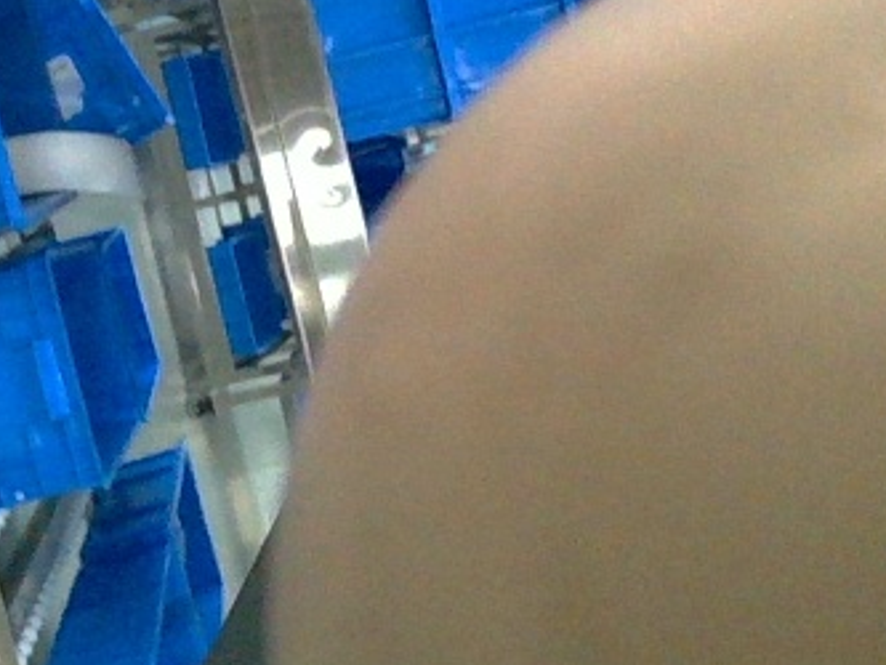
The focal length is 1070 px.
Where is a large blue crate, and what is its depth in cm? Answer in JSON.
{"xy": [43, 333], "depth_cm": 137.1}
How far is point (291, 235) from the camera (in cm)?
120.4
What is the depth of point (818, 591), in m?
0.048
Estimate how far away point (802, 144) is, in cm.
5.4
